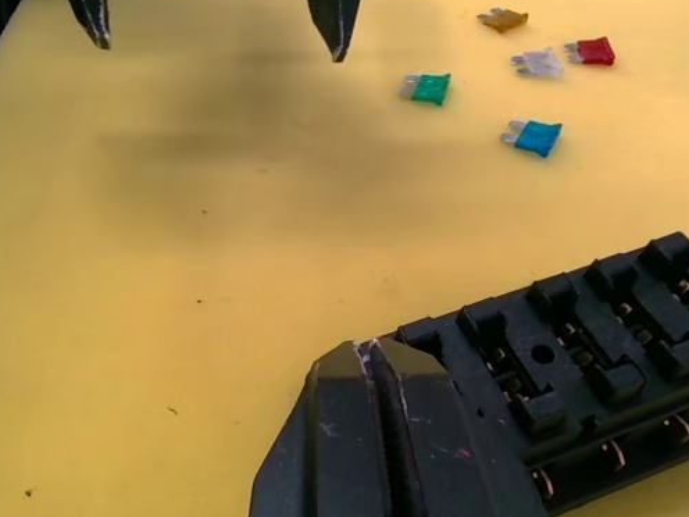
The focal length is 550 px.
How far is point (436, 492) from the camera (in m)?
0.061
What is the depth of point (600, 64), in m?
0.241
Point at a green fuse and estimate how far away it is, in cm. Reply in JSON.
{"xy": [420, 88], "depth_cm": 22.0}
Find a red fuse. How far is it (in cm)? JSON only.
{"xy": [595, 50], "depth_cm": 24.3}
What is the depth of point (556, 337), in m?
0.125
